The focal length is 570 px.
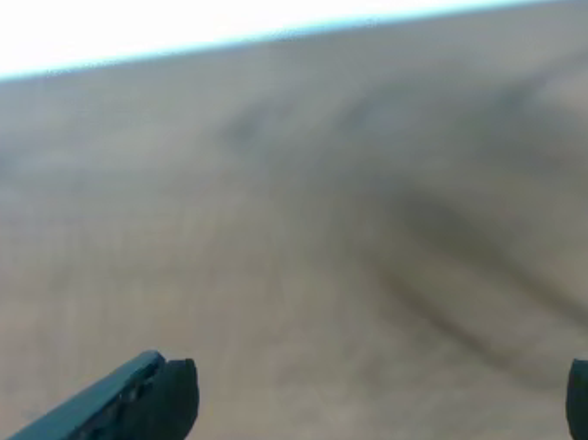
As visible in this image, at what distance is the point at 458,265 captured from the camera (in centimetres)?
33.0

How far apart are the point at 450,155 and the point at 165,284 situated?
7.94 inches

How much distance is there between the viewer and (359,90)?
40.4 centimetres

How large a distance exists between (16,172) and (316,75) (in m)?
0.233

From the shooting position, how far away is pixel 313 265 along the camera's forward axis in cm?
35.6

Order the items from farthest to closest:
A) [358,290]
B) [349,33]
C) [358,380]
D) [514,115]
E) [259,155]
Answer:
[349,33] → [259,155] → [514,115] → [358,290] → [358,380]

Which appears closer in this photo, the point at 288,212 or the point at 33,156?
the point at 288,212

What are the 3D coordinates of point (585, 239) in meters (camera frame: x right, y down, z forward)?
(0.174, 0.013, 0.315)

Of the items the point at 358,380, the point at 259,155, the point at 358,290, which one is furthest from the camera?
the point at 259,155

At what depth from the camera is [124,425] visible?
0.279ft

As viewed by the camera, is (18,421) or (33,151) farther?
(33,151)

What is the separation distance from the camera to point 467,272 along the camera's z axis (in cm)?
32.7

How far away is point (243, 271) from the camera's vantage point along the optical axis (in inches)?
14.42

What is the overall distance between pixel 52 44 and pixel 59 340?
247mm

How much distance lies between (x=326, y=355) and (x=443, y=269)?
3.34 inches

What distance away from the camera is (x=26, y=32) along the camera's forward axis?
0.473 metres

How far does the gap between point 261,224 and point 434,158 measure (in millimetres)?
122

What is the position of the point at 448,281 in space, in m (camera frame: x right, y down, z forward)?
(0.092, 0.037, 0.328)

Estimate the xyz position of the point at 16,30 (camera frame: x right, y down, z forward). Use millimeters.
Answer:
(-215, -150, 472)

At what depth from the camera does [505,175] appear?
0.346 metres

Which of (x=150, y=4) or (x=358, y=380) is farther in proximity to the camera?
(x=150, y=4)

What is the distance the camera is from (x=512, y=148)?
35.3 cm

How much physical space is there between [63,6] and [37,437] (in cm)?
44.2
